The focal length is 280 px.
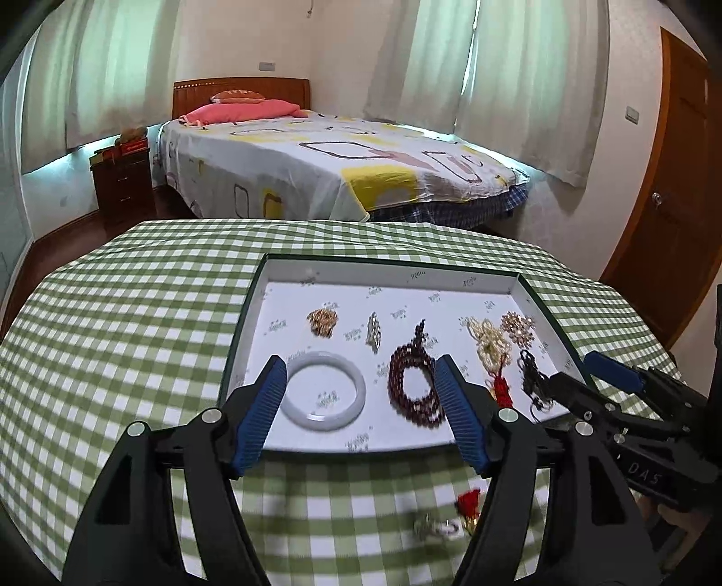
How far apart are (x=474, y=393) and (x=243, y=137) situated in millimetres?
957

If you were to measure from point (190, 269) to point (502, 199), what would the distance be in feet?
4.43

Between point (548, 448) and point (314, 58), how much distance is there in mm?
3127

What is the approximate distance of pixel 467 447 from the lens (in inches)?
2.97

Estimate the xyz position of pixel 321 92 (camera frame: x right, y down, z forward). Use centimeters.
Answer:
(-38.4, -192.4, 217.3)

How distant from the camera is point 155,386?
0.587 ft

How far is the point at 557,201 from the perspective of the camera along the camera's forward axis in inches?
51.41

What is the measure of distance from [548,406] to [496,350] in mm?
84

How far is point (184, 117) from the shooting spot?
1.41 metres

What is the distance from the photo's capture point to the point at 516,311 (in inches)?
12.86

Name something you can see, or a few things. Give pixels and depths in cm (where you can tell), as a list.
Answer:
- crystal clip (373, 331): 26.8 cm
- bed (339, 162): 53.6 cm
- pearl strand (489, 345)
- checked table (135, 325): 22.1 cm
- door (677, 180)
- red tassel (467, 502): 13.5 cm

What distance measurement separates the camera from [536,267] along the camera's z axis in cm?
49.6

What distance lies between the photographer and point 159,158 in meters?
1.48

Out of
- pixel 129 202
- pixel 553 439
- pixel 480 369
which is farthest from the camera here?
pixel 129 202

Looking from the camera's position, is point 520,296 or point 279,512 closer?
point 279,512

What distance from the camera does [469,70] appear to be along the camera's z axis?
127.2 centimetres

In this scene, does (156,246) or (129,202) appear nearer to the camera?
(156,246)

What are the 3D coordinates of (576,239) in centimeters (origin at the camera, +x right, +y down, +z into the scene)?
(131.0, -31.4, 130.2)
